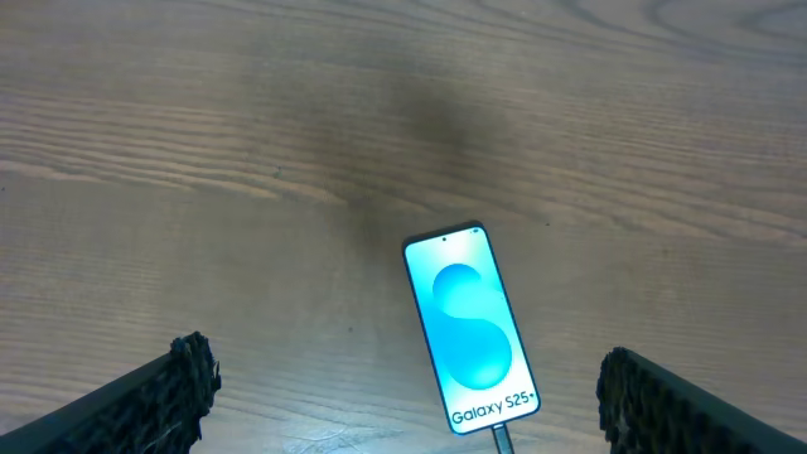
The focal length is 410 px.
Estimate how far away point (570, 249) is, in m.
0.363
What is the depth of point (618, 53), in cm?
41.9
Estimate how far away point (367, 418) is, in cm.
32.1
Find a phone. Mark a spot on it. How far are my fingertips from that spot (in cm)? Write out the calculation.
Where the fingertips would meet: pixel (403, 372), depth ≈ 9.5 cm
Phone: pixel (486, 382), depth ≈ 32.3 cm
Ahead = object depth − fingertip depth = 32.3 − 9.5 = 22.8 cm
Right of the fingertips ≈ 6.3 cm
Down from the fingertips ≈ 8.9 cm
Straight-line distance = √(ahead² + right² + down²) = √(22.8² + 6.3² + 8.9²) = 25.3 cm
